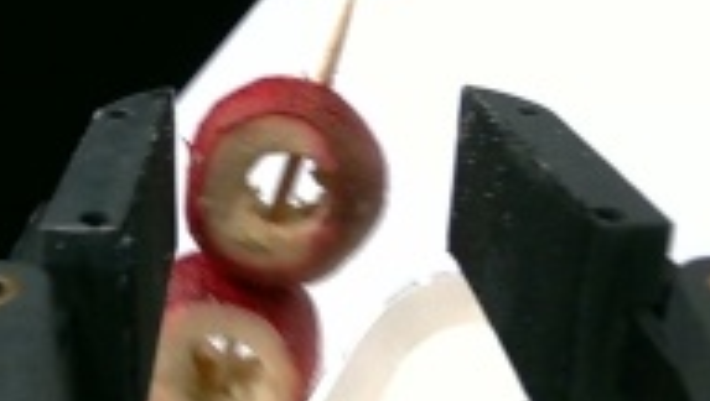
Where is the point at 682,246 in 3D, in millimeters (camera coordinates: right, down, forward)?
(87, 11, 233)

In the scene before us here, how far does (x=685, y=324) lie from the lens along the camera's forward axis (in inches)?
2.62

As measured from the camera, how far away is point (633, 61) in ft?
0.984

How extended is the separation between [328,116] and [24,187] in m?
1.228

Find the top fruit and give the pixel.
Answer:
[288, 180]

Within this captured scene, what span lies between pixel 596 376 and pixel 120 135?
5.4 cm

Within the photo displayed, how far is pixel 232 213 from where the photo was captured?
0.089m

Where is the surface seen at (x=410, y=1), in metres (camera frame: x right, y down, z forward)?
(0.031, -0.113, 0.455)

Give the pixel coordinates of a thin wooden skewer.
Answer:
(336,46)

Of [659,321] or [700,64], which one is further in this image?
[700,64]

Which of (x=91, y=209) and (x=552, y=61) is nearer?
(x=91, y=209)

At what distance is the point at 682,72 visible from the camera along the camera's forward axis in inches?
11.02

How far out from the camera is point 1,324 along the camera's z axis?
6.3 cm

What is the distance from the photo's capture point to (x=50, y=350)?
0.062 m

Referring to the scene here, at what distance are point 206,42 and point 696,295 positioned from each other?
4.498ft

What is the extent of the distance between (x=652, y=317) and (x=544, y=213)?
13 mm

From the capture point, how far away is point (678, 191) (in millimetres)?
247

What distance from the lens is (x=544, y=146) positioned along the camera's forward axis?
8.5 cm

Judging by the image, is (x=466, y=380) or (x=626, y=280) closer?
(x=626, y=280)
